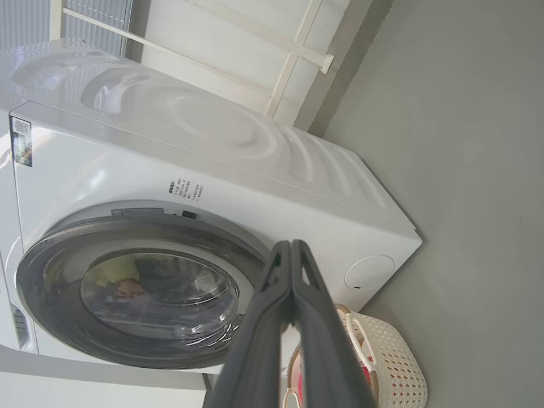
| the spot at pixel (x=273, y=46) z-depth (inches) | 38.0 |
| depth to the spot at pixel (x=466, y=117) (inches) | 19.3 |
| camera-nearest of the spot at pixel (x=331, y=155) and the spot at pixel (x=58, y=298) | spot at pixel (x=58, y=298) |
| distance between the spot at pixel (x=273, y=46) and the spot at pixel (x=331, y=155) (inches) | 21.6 |
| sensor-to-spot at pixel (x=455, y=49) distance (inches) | 21.8 |
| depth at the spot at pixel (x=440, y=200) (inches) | 19.8 |
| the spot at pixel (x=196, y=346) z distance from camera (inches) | 24.2 |
